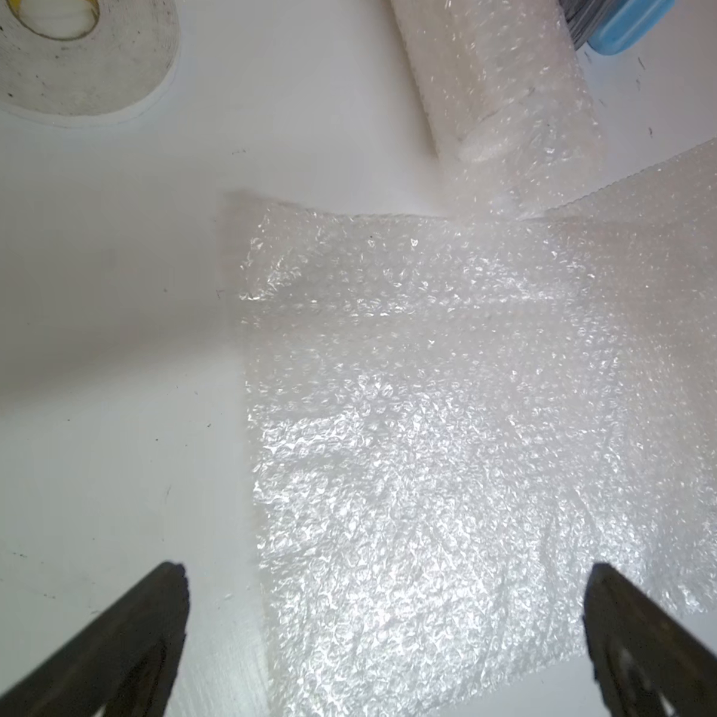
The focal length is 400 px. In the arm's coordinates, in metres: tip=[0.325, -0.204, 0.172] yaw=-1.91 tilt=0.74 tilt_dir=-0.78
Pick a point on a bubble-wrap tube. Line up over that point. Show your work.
Bubble-wrap tube: pixel (517, 135)
Going straight down, the gripper lands at: (291, 495)
Gap right in the picture ≈ 0.123 m
Gap up in the picture ≈ 0.207 m
Picture right, in the arm's axes = (cos(yaw), sin(yaw)) = (cos(-1.91), sin(-1.91)) = (-0.333, -0.943)
Picture up, in the arm's axes = (-sin(yaw), cos(yaw)) = (0.943, -0.333)
Move = gap right × picture right + gap up × picture up = 0.123 × (-0.333, -0.943) + 0.207 × (0.943, -0.333) = (0.154, -0.185) m
Goal = tip + move = (0.325, -0.204) + (0.154, -0.185) = (0.479, -0.389) m
Distance to move = √(0.154² + (-0.185)²) = 0.241 m
Lined up before the move (within 0.02 m)? 0.241 ≥ 0.02, so no
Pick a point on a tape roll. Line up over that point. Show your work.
Tape roll: pixel (86, 80)
Going straight down, the gripper lands at: (291, 495)
Gap right in the picture ≈ -0.121 m
Gap up in the picture ≈ 0.212 m
Picture right, in the arm's axes = (cos(yaw), sin(yaw)) = (cos(-1.91), sin(-1.91)) = (-0.333, -0.943)
Picture up, in the arm's axes = (-sin(yaw), cos(yaw)) = (0.943, -0.333)
Move = gap right × picture right + gap up × picture up = -0.121 × (-0.333, -0.943) + 0.212 × (0.943, -0.333) = (0.240, 0.044) m
Goal = tip + move = (0.325, -0.204) + (0.240, 0.044) = (0.565, -0.160) m
Distance to move = √(0.240² + 0.044²) = 0.244 m
Lined up before the move (within 0.02 m)? 0.244 ≥ 0.02, so no
